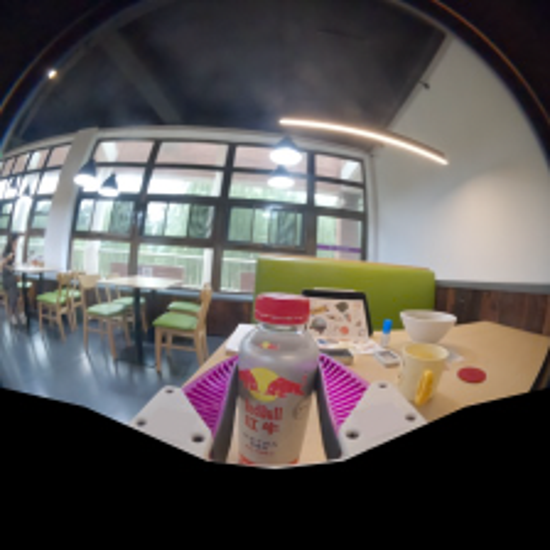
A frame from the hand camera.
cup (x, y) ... (426, 371)
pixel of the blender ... Not in frame.
